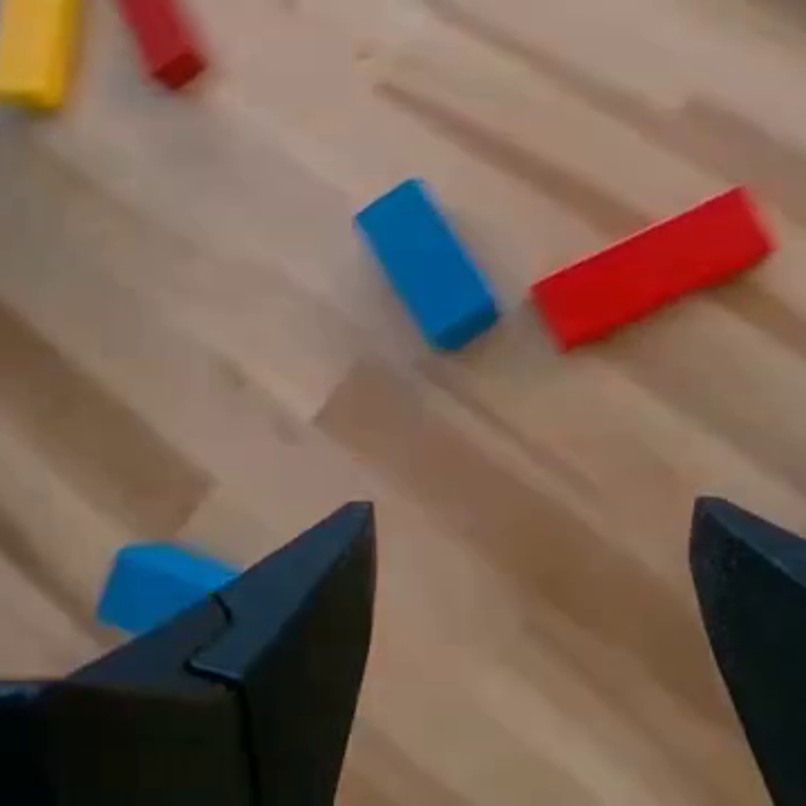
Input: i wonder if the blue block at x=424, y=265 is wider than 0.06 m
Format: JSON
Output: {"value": false}
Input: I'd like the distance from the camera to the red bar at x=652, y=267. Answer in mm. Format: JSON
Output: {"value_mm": 281}
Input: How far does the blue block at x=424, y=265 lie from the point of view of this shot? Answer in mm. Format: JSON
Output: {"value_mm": 279}
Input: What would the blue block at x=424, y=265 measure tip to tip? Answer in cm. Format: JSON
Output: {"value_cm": 6.6}
